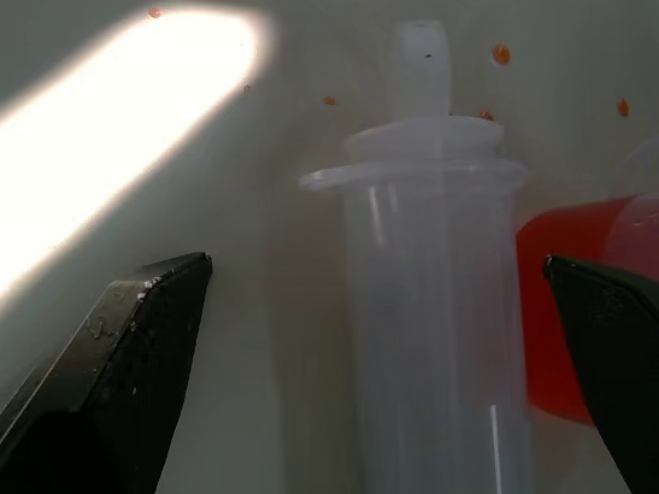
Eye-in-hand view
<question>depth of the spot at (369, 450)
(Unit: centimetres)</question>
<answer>9.9 cm</answer>
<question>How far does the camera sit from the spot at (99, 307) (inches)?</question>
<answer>2.8 in</answer>
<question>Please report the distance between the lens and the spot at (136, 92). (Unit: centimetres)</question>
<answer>10.4 cm</answer>
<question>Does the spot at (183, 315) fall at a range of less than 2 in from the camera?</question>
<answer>No</answer>
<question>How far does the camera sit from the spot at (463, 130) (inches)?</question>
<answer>4.1 in</answer>
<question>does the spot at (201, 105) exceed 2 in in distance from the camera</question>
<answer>Yes</answer>
